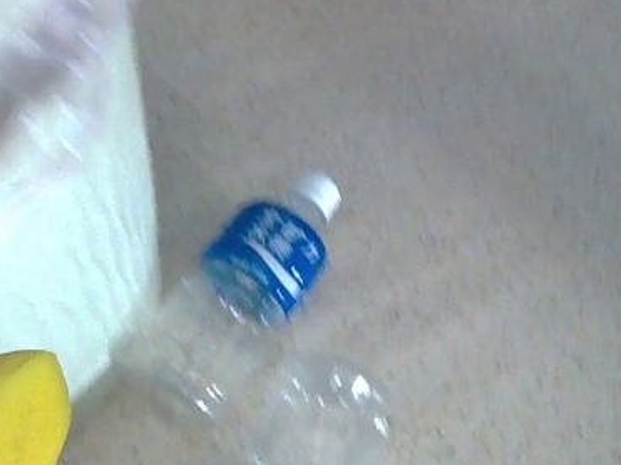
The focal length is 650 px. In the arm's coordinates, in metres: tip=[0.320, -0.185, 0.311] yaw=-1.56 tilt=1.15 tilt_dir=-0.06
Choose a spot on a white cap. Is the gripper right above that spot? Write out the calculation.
White cap: pixel (315, 188)
Where the gripper would land: below the image
Error right in the image ~ -0.007 m
Error up in the image ~ 0.204 m
Image right, in the arm's axes = (cos(yaw), sin(yaw)) = (cos(-1.56), sin(-1.56)) = (0.011, -1.000)
Image up, in the arm's axes = (-sin(yaw), cos(yaw)) = (1.000, 0.011)
Move = error right * image right + error up * image up = -0.007 * (0.011, -1.000) + 0.204 * (1.000, 0.011) = (0.204, 0.009) m
New position = tip + move = (0.320, -0.185) + (0.204, 0.009) = (0.524, -0.176) m
Length of the move = sqrt(0.204**2 + 0.009**2) = 0.204 m
Lined up (within 0.02 m)? 0.204 >= 0.02, so no
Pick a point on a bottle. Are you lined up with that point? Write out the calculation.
Bottle: pixel (322, 427)
Where the gripper would land: below the image
Error right in the image ~ 0.010 m
Error up in the image ~ 0.075 m
Image right, in the arm's axes = (cos(yaw), sin(yaw)) = (cos(-1.56), sin(-1.56)) = (0.011, -1.000)
Image up, in the arm's axes = (-sin(yaw), cos(yaw)) = (1.000, 0.011)
Move = error right * image right + error up * image up = 0.010 * (0.011, -1.000) + 0.075 * (1.000, 0.011) = (0.075, -0.009) m
New position = tip + move = (0.320, -0.185) + (0.075, -0.009) = (0.395, -0.194) m
Length of the move = sqrt(0.075**2 + (-0.009)**2) = 0.076 m
Lined up (within 0.02 m)? 0.076 >= 0.02, so no
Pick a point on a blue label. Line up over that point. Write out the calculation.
Blue label: pixel (266, 255)
Where the gripper would land: below the image
Error right in the image ~ -0.030 m
Error up in the image ~ 0.146 m
Image right, in the arm's axes = (cos(yaw), sin(yaw)) = (cos(-1.56), sin(-1.56)) = (0.011, -1.000)
Image up, in the arm's axes = (-sin(yaw), cos(yaw)) = (1.000, 0.011)
Move = error right * image right + error up * image up = -0.030 * (0.011, -1.000) + 0.146 * (1.000, 0.011) = (0.146, 0.032) m
New position = tip + move = (0.320, -0.185) + (0.146, 0.032) = (0.466, -0.153) m
Length of the move = sqrt(0.146**2 + 0.032**2) = 0.149 m
Lined up before moving (within 0.02 m)? 0.149 >= 0.02, so no
